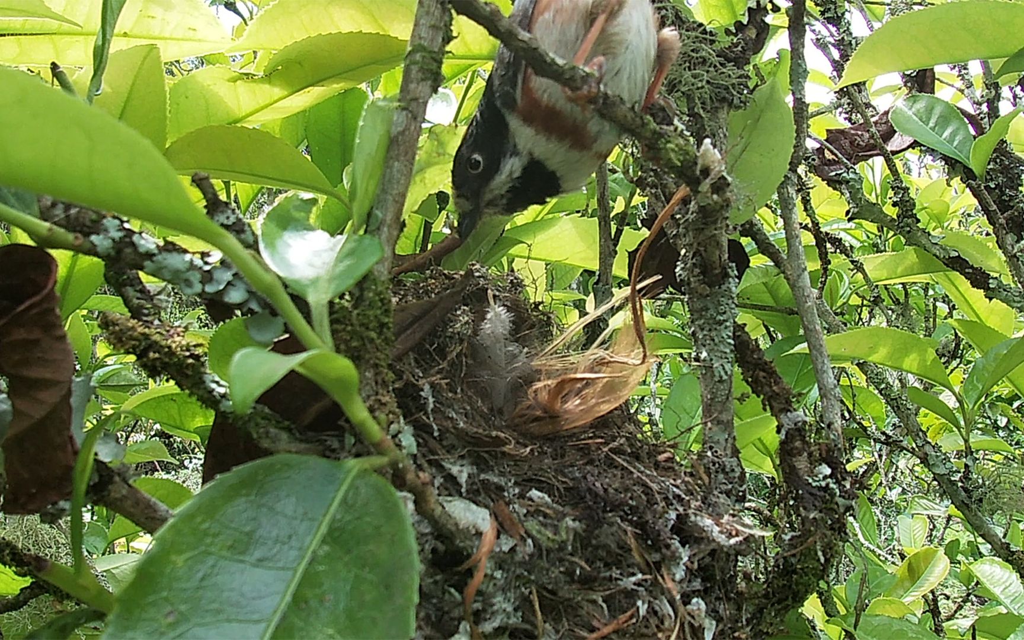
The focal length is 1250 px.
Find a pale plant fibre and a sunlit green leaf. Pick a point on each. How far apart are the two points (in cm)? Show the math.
Pale plant fibre: pixel (596, 365), depth ~ 29.9 cm
Sunlit green leaf: pixel (281, 82), depth ~ 27.2 cm
Gap across the image ~ 9.4 cm
Depth gap = 29.9 - 27.2 = 2.7 cm
Distance = sqrt(gap across the image**2 + depth gap**2) = sqrt(9.4**2 + 2.7**2) = 9.8 cm
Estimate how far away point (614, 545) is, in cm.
25.3
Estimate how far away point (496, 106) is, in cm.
38.4
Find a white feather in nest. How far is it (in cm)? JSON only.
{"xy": [500, 358], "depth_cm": 30.1}
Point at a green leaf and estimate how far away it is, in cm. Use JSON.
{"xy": [305, 550], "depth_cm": 18.1}
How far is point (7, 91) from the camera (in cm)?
16.3
